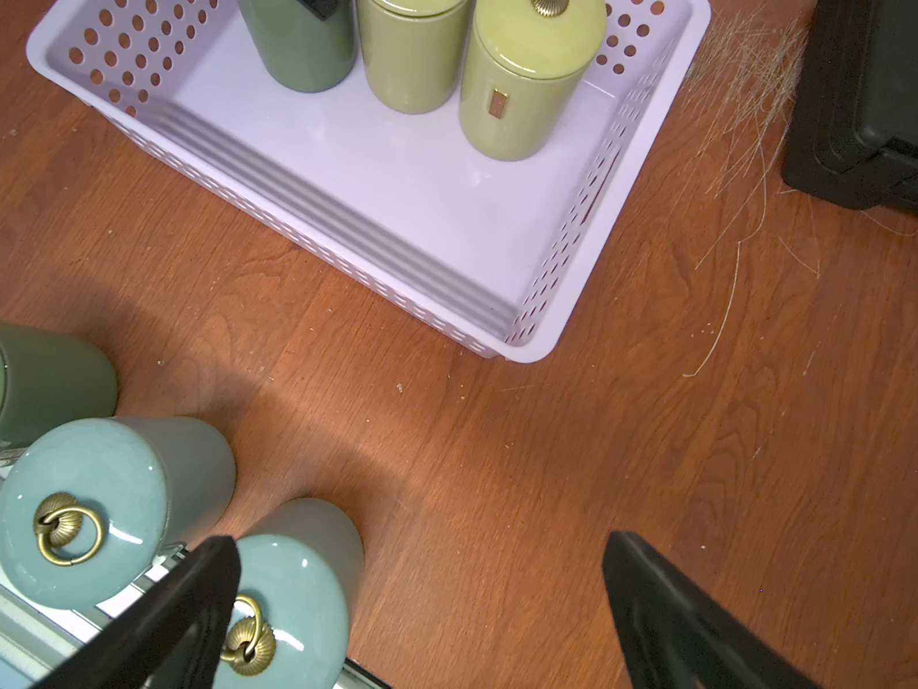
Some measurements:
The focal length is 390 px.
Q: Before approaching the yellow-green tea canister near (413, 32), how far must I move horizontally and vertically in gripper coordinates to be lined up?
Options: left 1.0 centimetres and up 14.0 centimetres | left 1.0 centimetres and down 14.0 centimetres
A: left 1.0 centimetres and up 14.0 centimetres
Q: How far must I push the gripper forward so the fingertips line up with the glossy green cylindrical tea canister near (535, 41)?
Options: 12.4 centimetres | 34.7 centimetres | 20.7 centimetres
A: 20.7 centimetres
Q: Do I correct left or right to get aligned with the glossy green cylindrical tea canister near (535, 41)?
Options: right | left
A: right
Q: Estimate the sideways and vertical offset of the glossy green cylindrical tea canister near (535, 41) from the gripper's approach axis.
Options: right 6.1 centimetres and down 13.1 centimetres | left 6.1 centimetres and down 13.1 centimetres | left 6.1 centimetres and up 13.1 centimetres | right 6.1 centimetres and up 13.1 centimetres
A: right 6.1 centimetres and up 13.1 centimetres
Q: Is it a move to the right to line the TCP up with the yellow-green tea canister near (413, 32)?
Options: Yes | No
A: No
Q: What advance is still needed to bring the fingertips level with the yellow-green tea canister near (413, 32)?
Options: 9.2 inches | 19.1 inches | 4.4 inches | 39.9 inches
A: 9.2 inches
